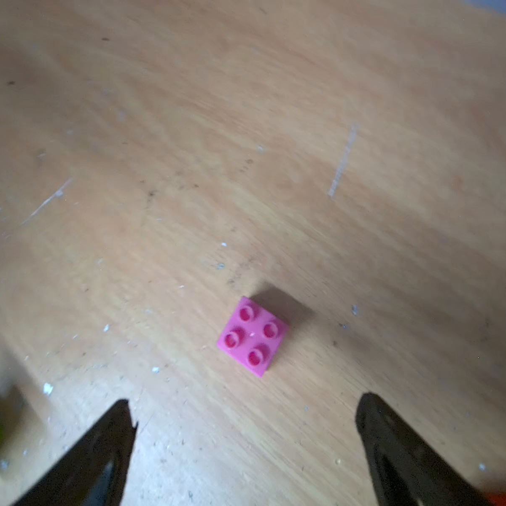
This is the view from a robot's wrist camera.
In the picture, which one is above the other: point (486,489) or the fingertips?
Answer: The fingertips
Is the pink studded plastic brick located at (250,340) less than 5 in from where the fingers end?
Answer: Yes
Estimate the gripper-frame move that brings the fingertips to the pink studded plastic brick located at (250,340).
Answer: 0.2 in to the right, 1.0 in down, 2.4 in forward
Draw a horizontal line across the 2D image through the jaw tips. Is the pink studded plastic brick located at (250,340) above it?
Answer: Yes
